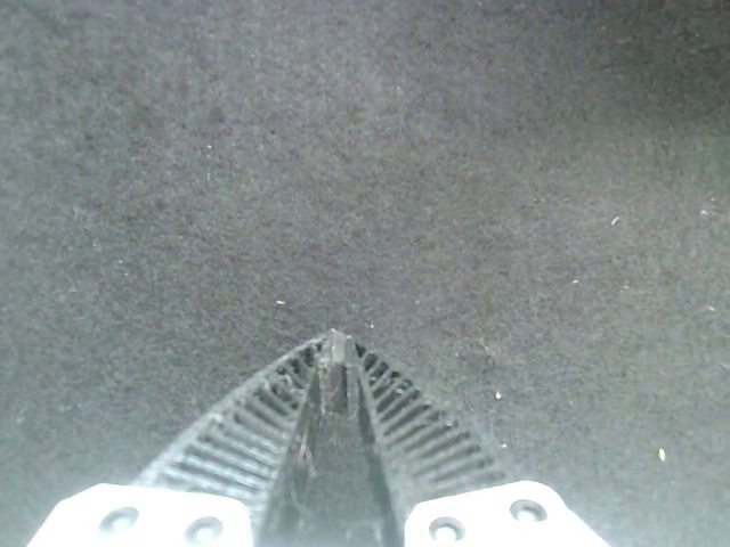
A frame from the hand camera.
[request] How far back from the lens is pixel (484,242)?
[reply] 143 mm.
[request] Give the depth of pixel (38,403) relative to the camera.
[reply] 145 mm.
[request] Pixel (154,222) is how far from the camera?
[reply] 149 mm.
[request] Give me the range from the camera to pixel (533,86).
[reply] 148 mm.
